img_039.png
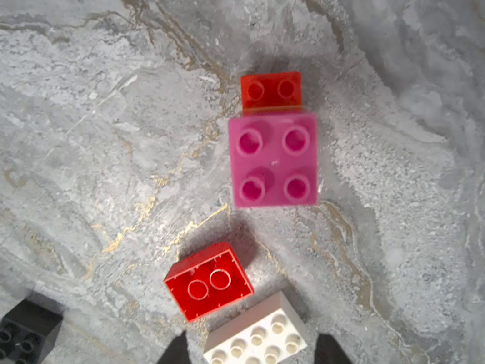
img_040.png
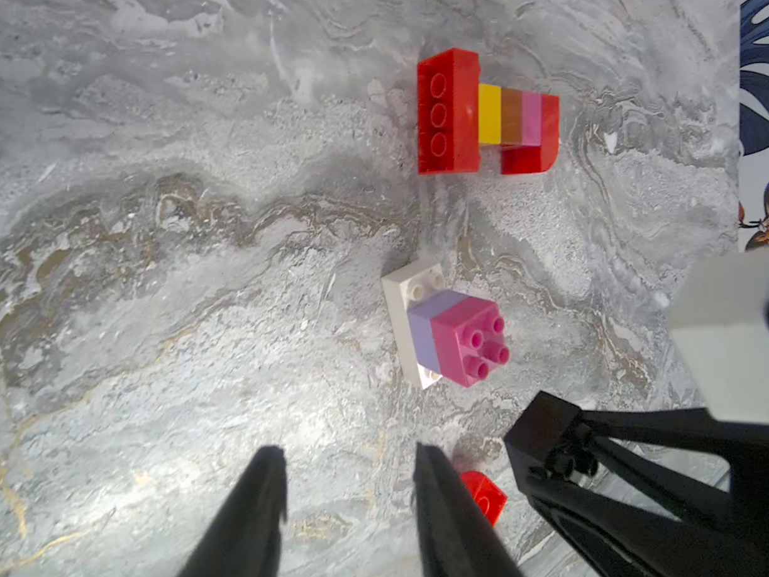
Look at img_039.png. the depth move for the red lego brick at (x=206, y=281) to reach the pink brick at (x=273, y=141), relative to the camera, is closer
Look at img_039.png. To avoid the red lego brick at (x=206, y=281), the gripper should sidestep right.
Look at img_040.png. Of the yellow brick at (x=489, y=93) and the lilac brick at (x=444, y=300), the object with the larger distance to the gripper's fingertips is the yellow brick.
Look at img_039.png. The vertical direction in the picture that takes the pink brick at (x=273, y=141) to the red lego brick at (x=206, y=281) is down.
